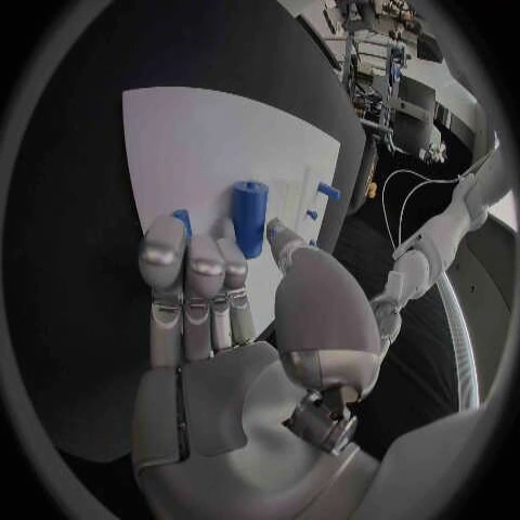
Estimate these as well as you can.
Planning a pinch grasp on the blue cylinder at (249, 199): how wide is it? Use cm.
About 2.9 centimeters
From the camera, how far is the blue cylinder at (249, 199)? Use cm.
About 11.7 centimeters
